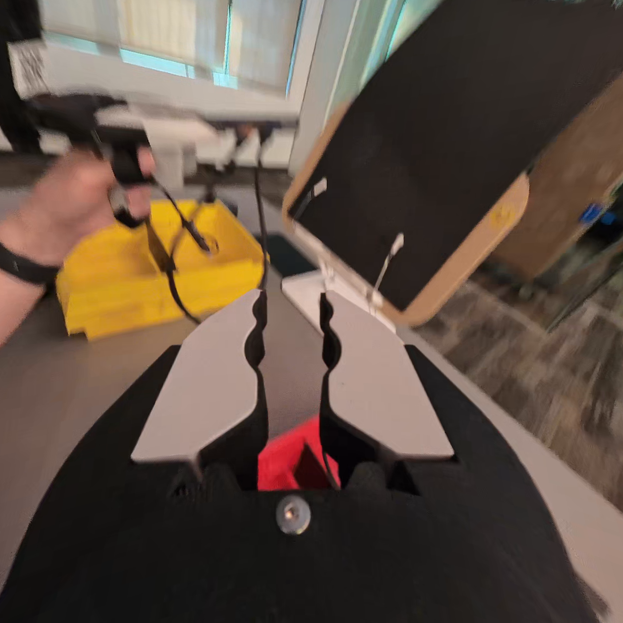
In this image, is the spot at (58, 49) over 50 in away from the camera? yes
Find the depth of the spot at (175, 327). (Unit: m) 0.461 m
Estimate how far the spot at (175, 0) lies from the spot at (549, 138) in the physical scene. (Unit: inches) 121.4 in
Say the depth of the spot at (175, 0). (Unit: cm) 214.1 cm
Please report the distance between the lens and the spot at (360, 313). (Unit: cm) 11.2 cm
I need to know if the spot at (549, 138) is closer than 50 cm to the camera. yes
